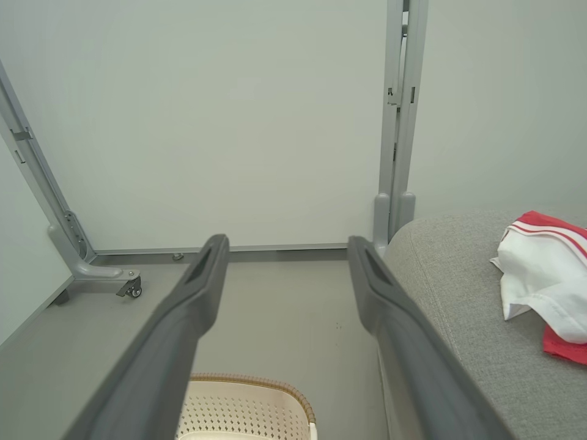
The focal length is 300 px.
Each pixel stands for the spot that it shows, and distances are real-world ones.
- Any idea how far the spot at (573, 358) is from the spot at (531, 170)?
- ~26.3 inches
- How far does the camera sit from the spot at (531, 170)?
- Its depth is about 30.0 inches.
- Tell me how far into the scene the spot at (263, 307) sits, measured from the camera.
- That's 32.1 inches.
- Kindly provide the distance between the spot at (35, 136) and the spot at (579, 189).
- roughly 57.8 inches
